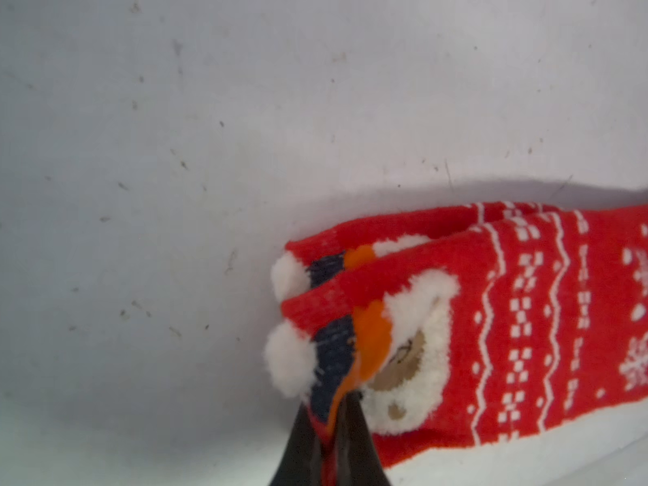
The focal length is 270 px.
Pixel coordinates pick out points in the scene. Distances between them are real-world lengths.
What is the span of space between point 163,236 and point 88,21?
53mm

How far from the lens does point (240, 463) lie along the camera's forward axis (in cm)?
9.8

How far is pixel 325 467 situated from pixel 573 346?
0.329 feet

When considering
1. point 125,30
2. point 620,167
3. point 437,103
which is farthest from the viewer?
point 620,167

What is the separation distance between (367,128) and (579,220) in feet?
0.261

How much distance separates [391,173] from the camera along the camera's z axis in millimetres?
92

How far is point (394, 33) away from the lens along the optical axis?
0.085 m

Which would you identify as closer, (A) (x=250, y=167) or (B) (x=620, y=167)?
(A) (x=250, y=167)

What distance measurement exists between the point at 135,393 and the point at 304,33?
0.113m

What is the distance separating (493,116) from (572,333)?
0.080m

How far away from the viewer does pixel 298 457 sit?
0.204ft

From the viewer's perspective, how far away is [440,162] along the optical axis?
95 mm

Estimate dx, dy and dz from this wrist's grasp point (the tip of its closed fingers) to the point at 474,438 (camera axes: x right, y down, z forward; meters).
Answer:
(0.052, 0.018, 0.003)

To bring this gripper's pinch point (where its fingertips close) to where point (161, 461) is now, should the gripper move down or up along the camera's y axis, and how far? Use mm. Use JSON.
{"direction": "down", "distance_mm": 17}

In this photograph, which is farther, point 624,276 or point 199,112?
point 624,276

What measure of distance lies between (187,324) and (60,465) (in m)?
0.053

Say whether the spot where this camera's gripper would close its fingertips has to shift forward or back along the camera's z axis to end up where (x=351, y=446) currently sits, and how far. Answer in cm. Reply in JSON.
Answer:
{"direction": "back", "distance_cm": 3.0}

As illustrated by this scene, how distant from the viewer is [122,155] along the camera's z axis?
2.95 inches

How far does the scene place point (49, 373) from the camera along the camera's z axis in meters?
0.080

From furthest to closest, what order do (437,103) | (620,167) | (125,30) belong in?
(620,167)
(437,103)
(125,30)

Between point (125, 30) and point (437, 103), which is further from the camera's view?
point (437, 103)

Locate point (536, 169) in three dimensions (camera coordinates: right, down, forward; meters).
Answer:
(0.083, -0.027, 0.104)

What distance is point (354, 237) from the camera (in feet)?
0.275

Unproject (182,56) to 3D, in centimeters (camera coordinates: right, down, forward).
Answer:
(-3.8, -4.7, 7.4)

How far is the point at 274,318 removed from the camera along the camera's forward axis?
9.2 cm

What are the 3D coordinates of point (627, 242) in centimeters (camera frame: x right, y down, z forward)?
(11.3, 0.0, 9.7)

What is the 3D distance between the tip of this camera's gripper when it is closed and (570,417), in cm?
9.6
